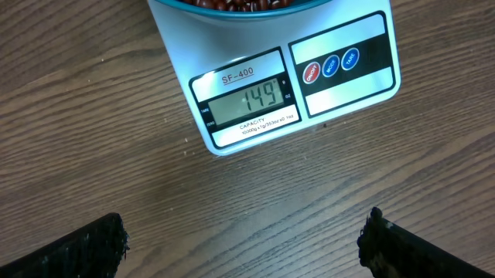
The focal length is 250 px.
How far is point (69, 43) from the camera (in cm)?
18.8
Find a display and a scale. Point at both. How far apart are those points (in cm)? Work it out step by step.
Display: at (255, 99), depth ~ 18.1 cm
Scale: at (277, 73), depth ~ 17.7 cm
Gap across the image ~ 2.3 cm
Depth gap = 18.1 - 17.7 = 0.4 cm
Distance = sqrt(gap across the image**2 + depth gap**2) = sqrt(2.3**2 + 0.4**2) = 2.3 cm
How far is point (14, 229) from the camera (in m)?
0.215
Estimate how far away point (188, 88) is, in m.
0.176
